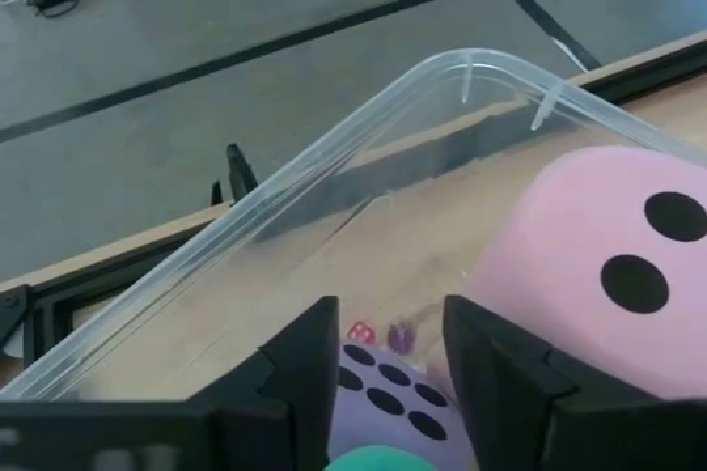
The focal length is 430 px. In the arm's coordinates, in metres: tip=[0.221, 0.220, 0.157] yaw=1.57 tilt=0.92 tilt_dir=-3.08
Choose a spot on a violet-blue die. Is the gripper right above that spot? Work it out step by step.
Violet-blue die: pixel (386, 391)
Where the gripper would land: (396, 391)
Error right in the picture ~ -0.004 m
Error up in the picture ~ 0.000 m
Picture right, in the arm's axes = (cos(yaw), sin(yaw)) = (cos(1.57), sin(1.57)) = (0.001, 1.000)
Picture up, in the arm's axes = (-sin(yaw), cos(yaw)) = (-1.000, 0.001)
Move = error right * picture right + error up * picture up = -0.004 * (0.001, 1.000) + 0.000 * (-1.000, 0.001) = (0.000, -0.004) m
New position = tip + move = (0.221, 0.220) + (0.000, -0.004) = (0.221, 0.216) m
Length of the move = sqrt(0.000**2 + (-0.004)**2) = 0.004 m
Lined up (within 0.02 m)? 0.004 < 0.02, so yes
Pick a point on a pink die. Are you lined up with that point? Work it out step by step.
Pink die: pixel (629, 283)
Where the gripper would land: (396, 391)
Error right in the picture ~ 0.062 m
Error up in the picture ~ 0.007 m
Picture right, in the arm's axes = (cos(yaw), sin(yaw)) = (cos(1.57), sin(1.57)) = (0.001, 1.000)
Picture up, in the arm's axes = (-sin(yaw), cos(yaw)) = (-1.000, 0.001)
Move = error right * picture right + error up * picture up = 0.062 * (0.001, 1.000) + 0.007 * (-1.000, 0.001) = (-0.007, 0.062) m
New position = tip + move = (0.221, 0.220) + (-0.007, 0.062) = (0.214, 0.282) m
Length of the move = sqrt((-0.007)**2 + 0.062**2) = 0.062 m
Lined up (within 0.02 m)? 0.062 >= 0.02, so no
